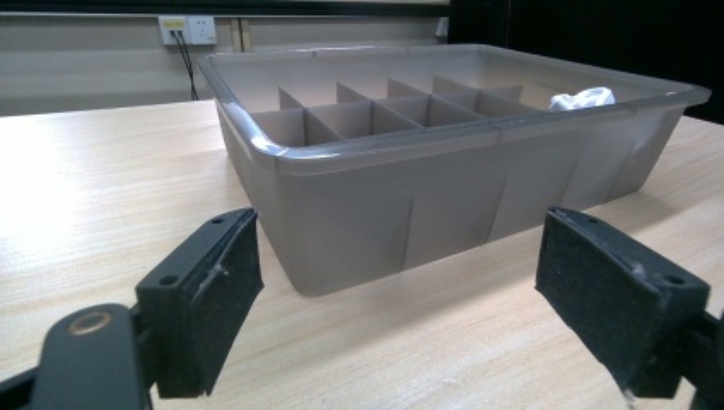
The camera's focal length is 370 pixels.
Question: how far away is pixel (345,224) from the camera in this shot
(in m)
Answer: 0.162 metres

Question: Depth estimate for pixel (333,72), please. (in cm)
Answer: 35.3 centimetres

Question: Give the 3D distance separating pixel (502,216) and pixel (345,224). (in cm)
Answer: 9.9 centimetres

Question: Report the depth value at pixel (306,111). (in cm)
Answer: 27.5 centimetres

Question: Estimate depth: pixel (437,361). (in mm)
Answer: 152 millimetres

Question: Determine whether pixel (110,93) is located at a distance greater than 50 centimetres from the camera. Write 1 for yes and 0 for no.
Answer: 1

